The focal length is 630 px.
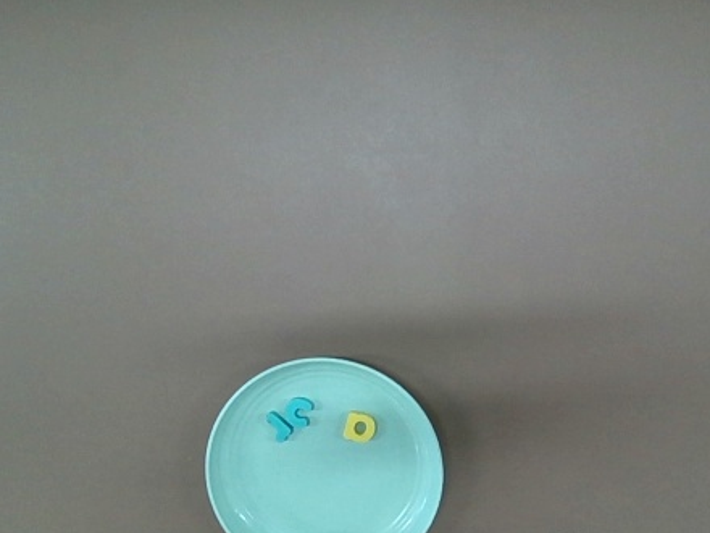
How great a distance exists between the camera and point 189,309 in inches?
21.15

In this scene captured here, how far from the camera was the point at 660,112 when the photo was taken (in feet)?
1.61

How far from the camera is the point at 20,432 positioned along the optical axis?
0.56 m

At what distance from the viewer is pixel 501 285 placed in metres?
0.51

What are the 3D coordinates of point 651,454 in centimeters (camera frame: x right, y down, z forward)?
(25.5, 16.1, 50.7)

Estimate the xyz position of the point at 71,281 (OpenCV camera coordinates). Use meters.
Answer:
(-0.237, 0.014, 0.545)

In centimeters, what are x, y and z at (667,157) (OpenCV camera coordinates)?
(25.2, -8.8, 49.1)

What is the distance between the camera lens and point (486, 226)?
50.9cm

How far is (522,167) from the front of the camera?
50.3 cm

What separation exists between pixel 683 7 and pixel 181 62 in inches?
15.69

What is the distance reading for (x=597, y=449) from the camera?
1.677 ft

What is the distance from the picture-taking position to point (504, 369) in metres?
0.52

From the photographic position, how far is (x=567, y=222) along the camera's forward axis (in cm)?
50.2

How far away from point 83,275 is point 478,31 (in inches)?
14.98

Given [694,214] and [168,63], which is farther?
[168,63]

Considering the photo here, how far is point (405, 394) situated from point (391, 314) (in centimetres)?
6.9

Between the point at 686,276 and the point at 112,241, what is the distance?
1.566 ft

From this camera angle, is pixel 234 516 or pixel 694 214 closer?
pixel 694 214

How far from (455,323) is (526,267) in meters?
0.07

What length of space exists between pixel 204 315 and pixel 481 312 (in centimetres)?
23.3
